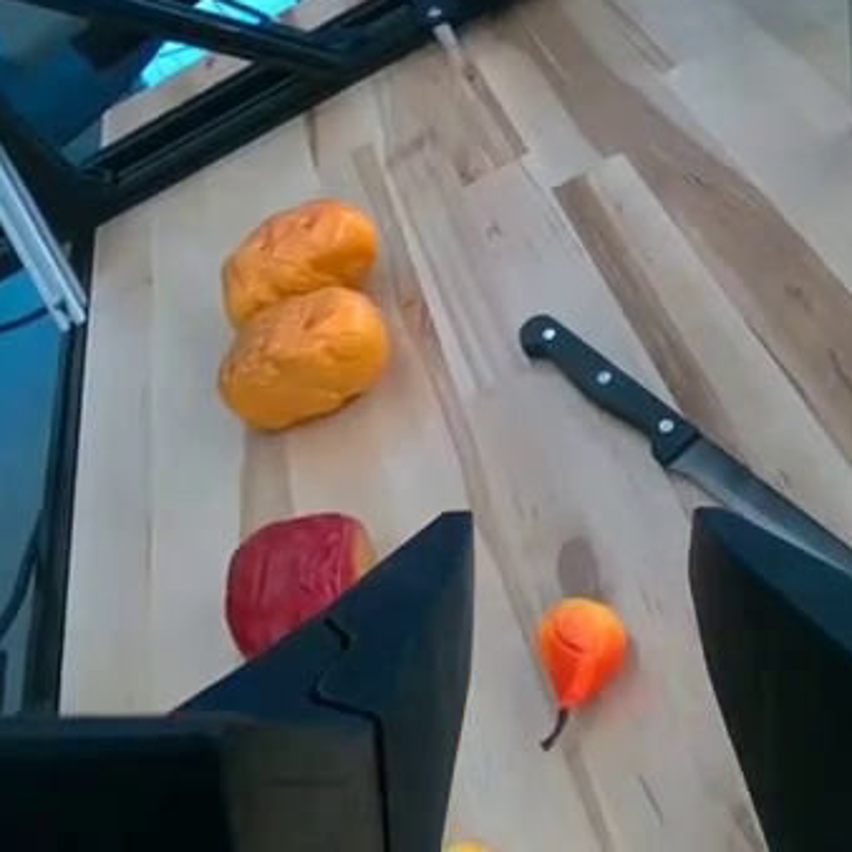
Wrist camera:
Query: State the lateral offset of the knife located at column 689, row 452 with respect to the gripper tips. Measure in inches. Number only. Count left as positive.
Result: -2.3
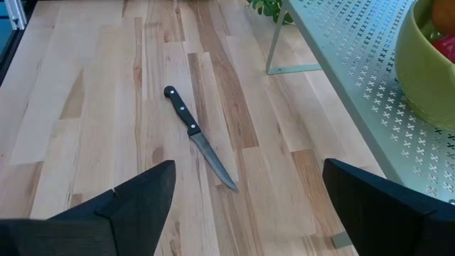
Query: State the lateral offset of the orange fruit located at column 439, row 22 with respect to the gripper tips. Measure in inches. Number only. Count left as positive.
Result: -7.2
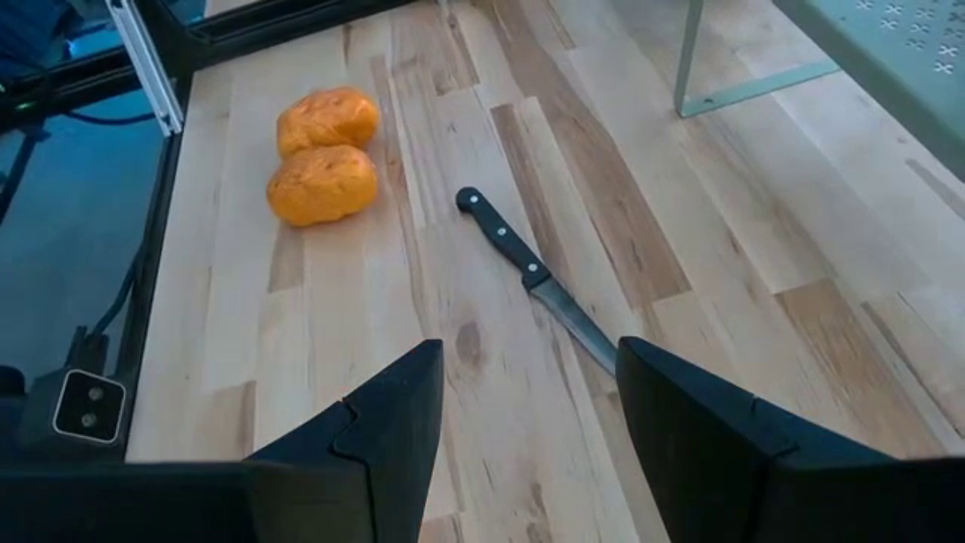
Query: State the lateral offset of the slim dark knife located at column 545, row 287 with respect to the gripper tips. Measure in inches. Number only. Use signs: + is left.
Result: -1.0
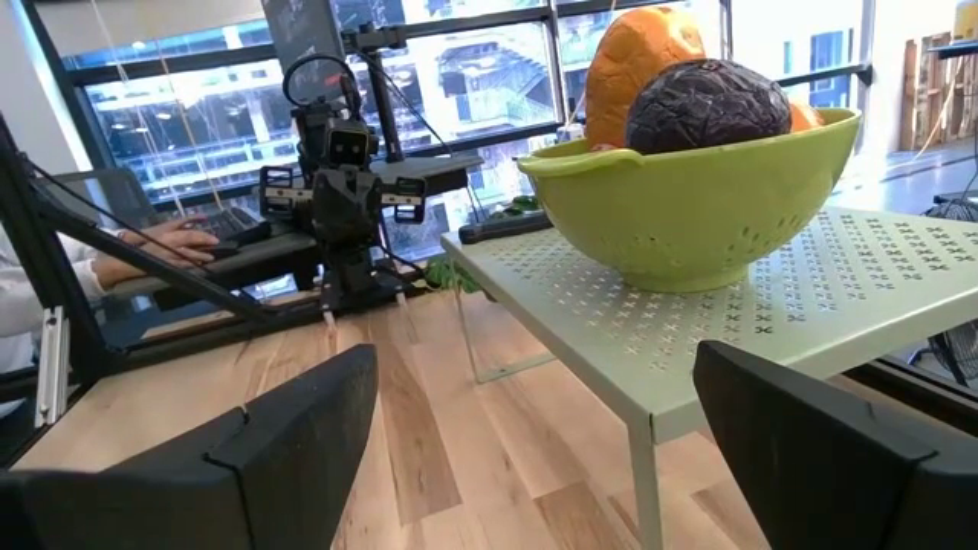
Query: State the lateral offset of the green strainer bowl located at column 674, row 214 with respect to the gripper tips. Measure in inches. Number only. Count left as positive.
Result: -2.2
